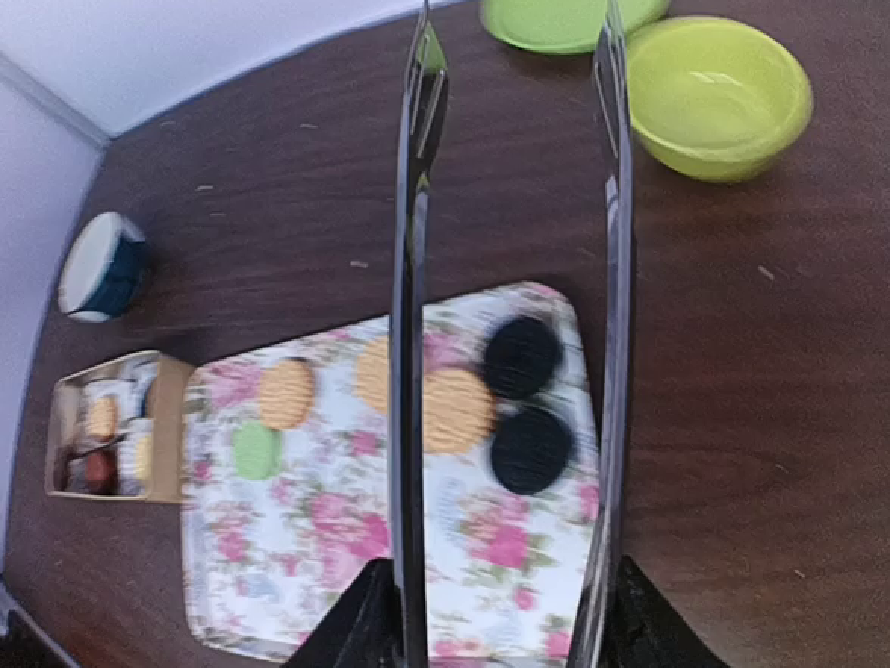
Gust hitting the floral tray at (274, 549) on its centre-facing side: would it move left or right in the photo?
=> Left.
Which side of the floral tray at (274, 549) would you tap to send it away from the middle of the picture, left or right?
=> Right.
